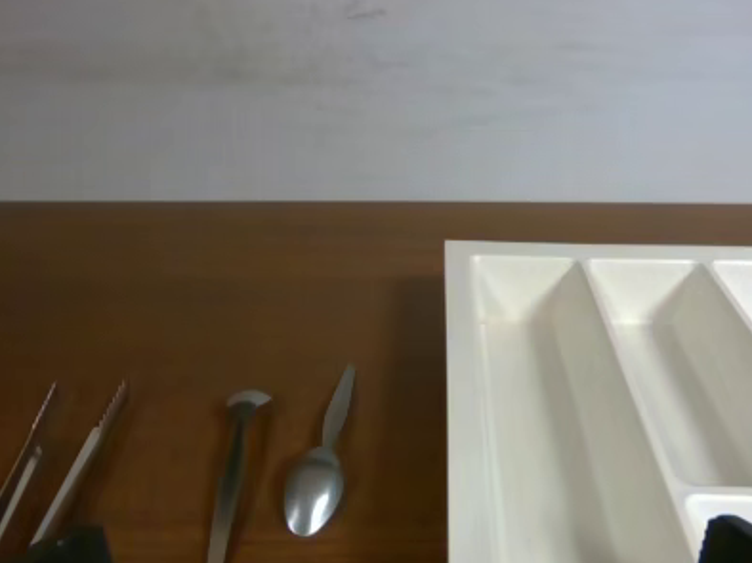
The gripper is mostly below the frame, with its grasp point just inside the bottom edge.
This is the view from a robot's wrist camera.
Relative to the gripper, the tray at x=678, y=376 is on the right.
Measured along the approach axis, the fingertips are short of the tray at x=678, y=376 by 10.8 in.
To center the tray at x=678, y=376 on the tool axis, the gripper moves 6.8 in right and 5.0 in down.
